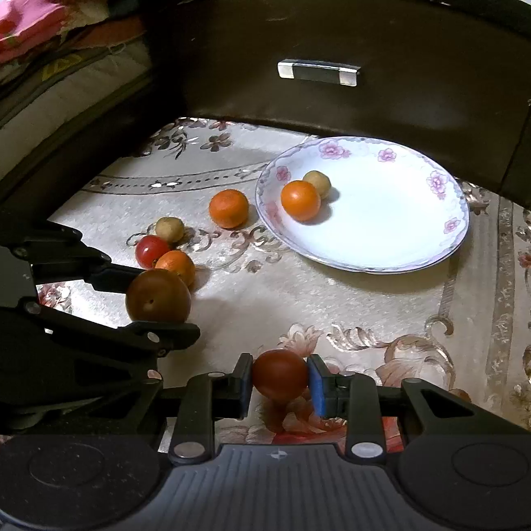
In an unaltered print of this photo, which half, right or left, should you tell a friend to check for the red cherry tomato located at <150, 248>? left
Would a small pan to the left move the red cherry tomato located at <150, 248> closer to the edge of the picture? no
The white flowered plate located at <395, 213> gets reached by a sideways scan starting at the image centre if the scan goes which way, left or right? right
